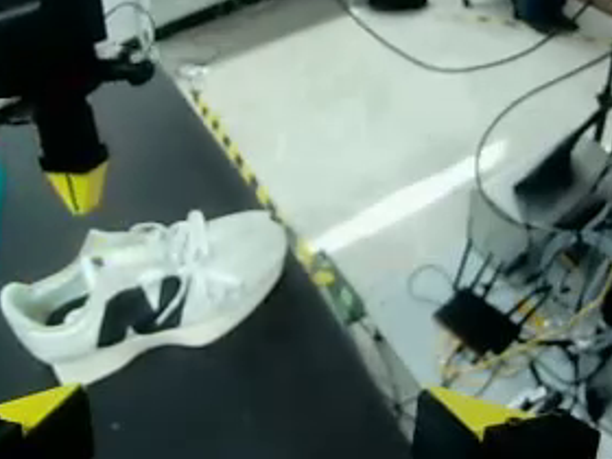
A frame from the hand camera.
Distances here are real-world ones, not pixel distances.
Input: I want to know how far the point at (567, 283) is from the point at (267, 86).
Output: The actual distance between the point at (567, 283) and the point at (267, 86) is close to 1.82 m.
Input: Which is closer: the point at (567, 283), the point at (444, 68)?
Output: Comparing the point at (567, 283) with the point at (444, 68), the nearer to the camera is the point at (567, 283).
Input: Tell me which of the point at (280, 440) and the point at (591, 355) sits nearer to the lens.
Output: Between the point at (280, 440) and the point at (591, 355), the one more in the foreground is the point at (280, 440).
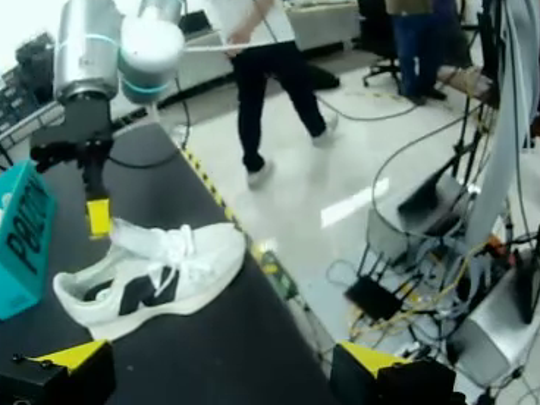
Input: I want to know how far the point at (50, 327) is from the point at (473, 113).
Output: The actual distance between the point at (50, 327) and the point at (473, 113) is close to 3.07 m.
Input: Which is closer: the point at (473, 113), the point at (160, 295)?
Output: Comparing the point at (473, 113) with the point at (160, 295), the nearer to the camera is the point at (160, 295).
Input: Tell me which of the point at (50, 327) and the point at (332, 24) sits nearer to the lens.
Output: Between the point at (50, 327) and the point at (332, 24), the one more in the foreground is the point at (50, 327).
